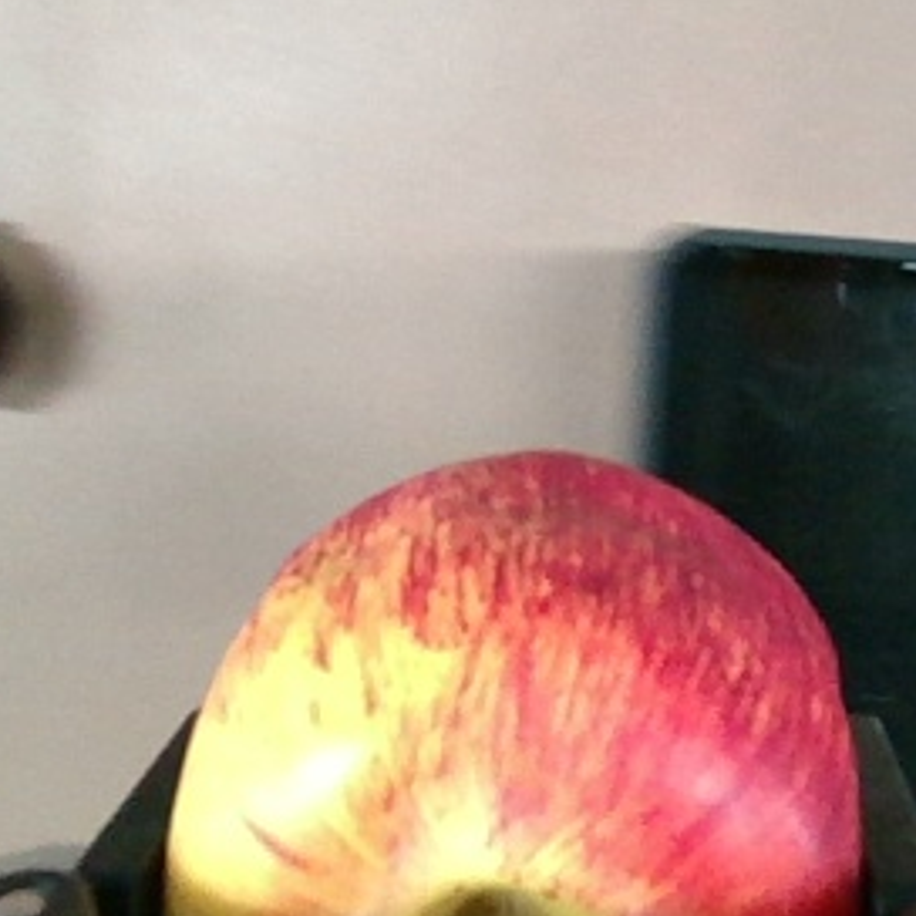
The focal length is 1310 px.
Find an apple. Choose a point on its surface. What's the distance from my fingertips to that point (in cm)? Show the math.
Where the fingertips would meet: at (531, 810), depth ≈ 16.4 cm
Apple: at (516, 850), depth ≈ 10.8 cm
Ahead = object depth - fingertip depth = 10.8 - 16.4 = -5.6 cm
Right of the fingertips ≈ 0.2 cm
Down from the fingertips ≈ -1.8 cm
Distance = √(ahead² + right² + down²) = √((-5.6)² + 0.2² + (-1.8)²) = 5.9 cm
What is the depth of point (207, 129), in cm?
43.4
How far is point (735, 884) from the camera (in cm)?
11.1
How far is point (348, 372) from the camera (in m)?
0.435
